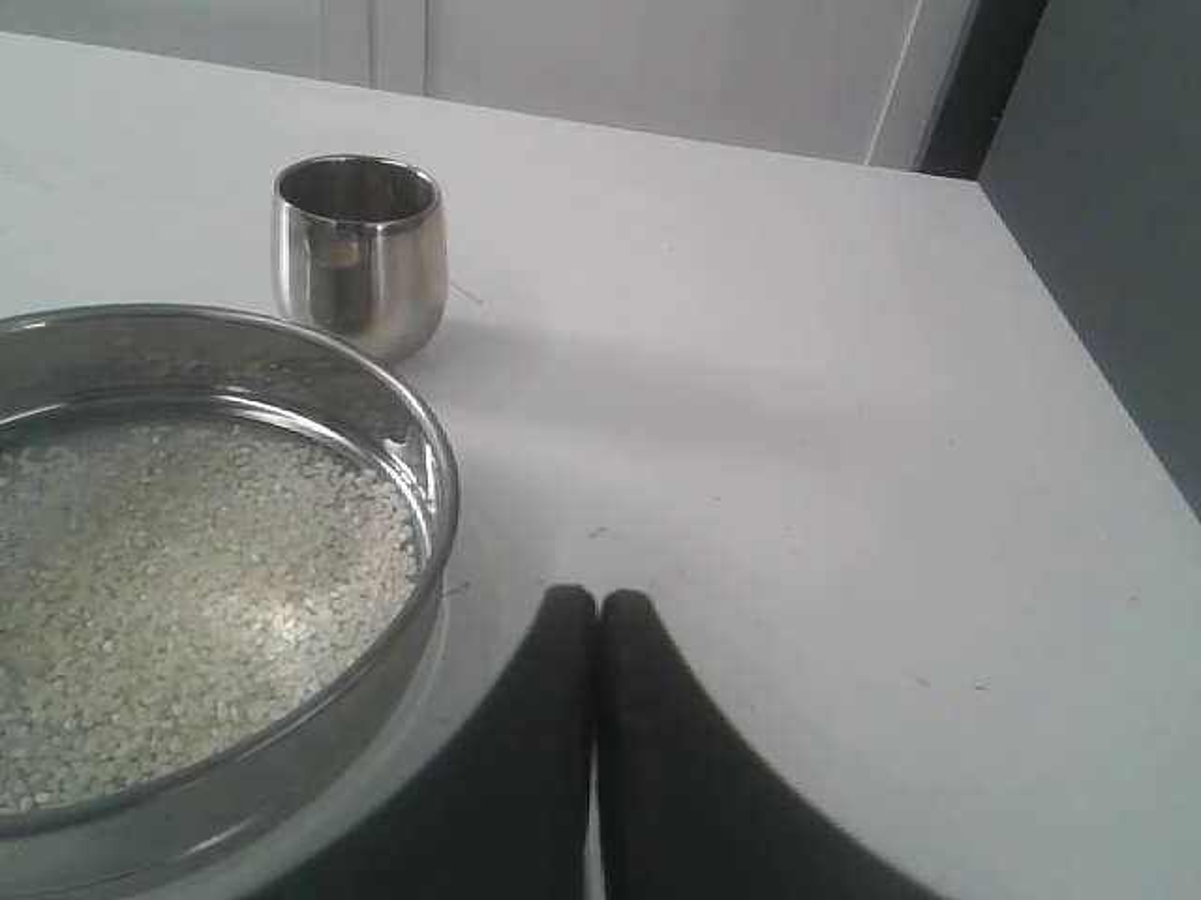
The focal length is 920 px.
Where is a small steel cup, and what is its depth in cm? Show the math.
Pixel: (364, 248)
Opposite edges: (273, 258), (445, 258)
Apparent size = 445 − 273 = 172 px
Real size ≈ 7.2 cm
Distance = focal length × real size / apparent size = 920 × 7.2 / 172 = 38.5 cm
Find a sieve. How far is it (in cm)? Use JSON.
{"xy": [228, 460], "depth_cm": 35.8}
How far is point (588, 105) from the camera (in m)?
1.14
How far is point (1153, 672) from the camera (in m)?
0.34
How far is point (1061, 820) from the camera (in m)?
0.29
